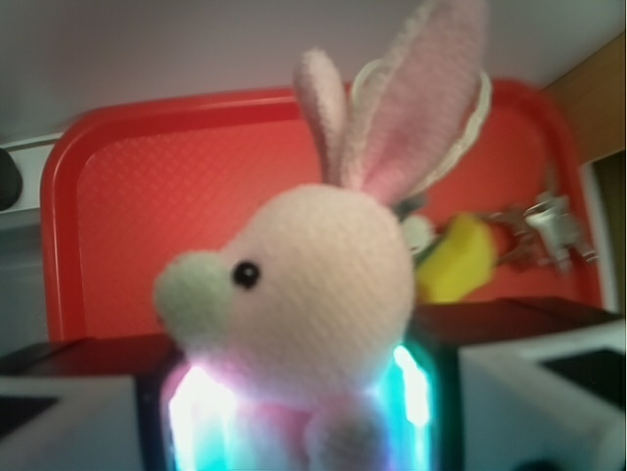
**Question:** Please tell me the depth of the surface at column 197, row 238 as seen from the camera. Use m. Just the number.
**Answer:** 0.223

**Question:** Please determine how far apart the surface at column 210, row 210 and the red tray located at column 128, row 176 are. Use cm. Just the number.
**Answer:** 6.3

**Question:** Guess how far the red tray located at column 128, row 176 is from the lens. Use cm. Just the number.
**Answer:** 22.3

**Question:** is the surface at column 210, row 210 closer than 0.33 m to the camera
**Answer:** Yep

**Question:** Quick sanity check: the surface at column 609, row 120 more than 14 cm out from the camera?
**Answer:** Yep

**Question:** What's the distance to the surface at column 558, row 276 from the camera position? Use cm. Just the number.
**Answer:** 25.2

